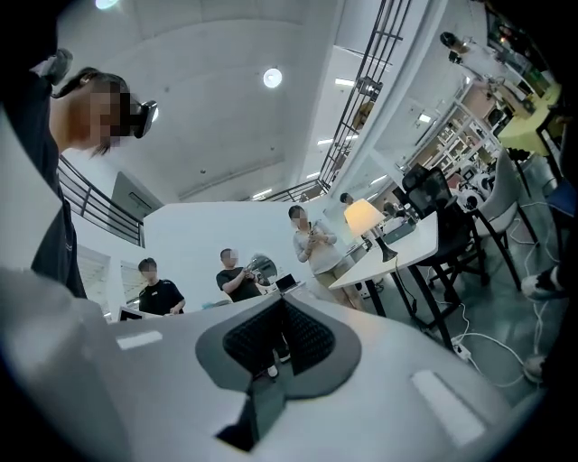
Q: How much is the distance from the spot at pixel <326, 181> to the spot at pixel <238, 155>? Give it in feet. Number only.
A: 11.5
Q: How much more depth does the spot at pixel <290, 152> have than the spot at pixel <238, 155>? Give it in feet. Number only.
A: 2.3
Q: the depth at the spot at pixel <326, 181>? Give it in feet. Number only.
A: 16.5
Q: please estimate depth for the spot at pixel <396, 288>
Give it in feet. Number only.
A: 4.9
